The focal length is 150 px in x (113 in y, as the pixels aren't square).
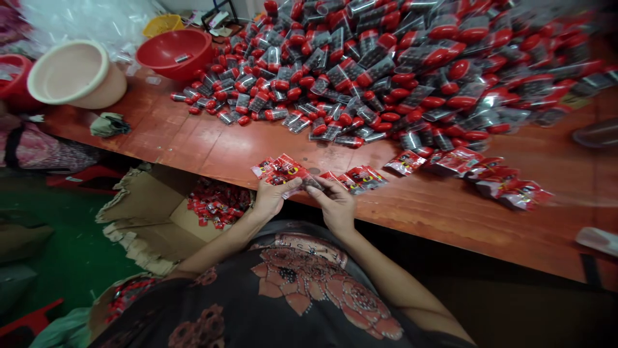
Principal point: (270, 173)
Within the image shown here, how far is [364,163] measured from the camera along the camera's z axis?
1.262 ft

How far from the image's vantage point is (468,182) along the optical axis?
13.67 inches

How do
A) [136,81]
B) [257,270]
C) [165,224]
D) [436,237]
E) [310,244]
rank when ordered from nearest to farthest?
[257,270]
[310,244]
[436,237]
[136,81]
[165,224]

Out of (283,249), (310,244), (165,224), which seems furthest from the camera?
(165,224)

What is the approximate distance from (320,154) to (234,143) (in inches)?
10.28

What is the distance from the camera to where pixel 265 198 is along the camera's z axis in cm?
27.8

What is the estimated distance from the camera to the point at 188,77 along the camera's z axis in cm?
51.6

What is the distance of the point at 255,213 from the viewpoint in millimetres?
277

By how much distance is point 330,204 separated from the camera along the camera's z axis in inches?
10.21

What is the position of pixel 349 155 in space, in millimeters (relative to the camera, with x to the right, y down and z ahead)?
(207, -63, 398)

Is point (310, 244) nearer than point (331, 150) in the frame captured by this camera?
Yes

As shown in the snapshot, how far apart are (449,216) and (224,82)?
0.772 metres

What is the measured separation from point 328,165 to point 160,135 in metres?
0.577

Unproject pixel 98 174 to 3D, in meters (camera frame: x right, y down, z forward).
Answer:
(-1.089, 0.004, 0.960)

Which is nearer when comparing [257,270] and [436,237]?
[257,270]

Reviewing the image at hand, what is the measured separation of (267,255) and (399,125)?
0.466 m

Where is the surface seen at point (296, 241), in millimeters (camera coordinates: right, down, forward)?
(53, 177, 301)

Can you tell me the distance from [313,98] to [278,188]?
0.379 meters

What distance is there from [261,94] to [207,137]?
24.0 cm

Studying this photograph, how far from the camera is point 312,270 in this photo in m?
0.204

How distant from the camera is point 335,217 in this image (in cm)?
25.7

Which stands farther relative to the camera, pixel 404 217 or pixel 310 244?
pixel 404 217

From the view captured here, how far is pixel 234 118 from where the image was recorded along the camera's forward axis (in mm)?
489
